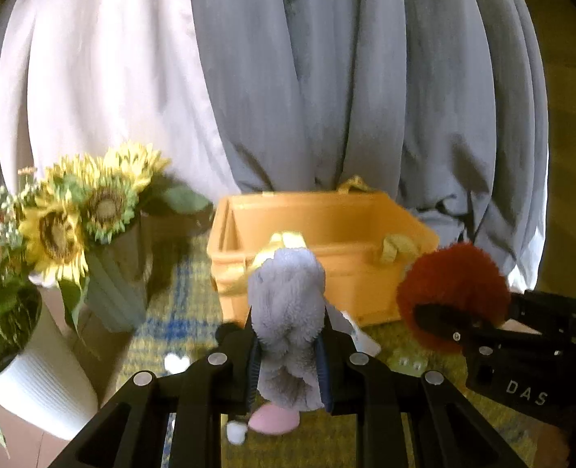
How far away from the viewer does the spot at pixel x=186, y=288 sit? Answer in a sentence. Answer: In this image, the depth of the spot at pixel x=186, y=288 is roughly 0.409 meters.
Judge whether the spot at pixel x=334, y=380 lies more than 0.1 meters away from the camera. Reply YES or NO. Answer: NO
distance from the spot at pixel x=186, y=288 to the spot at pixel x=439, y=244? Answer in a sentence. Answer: distance from the spot at pixel x=186, y=288 to the spot at pixel x=439, y=244 is roughly 0.523 meters
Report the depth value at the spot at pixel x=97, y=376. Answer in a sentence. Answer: The camera sees the spot at pixel x=97, y=376 at a depth of 0.230 meters.
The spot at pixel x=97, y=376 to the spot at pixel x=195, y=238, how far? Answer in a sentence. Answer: Going straight from the spot at pixel x=97, y=376 to the spot at pixel x=195, y=238 covers 0.316 meters.
